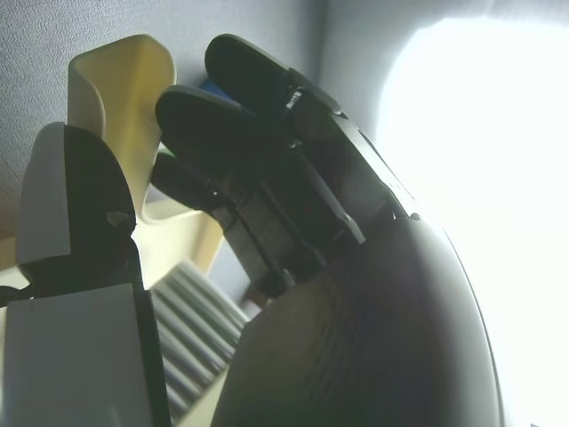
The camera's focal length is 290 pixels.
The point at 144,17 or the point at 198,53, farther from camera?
The point at 198,53.
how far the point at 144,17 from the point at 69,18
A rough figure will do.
0.04 m.
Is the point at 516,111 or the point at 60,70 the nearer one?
The point at 60,70.
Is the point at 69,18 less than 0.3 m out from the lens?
Yep.
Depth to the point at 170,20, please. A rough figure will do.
0.15 m.
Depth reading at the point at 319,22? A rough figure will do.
0.26 m.
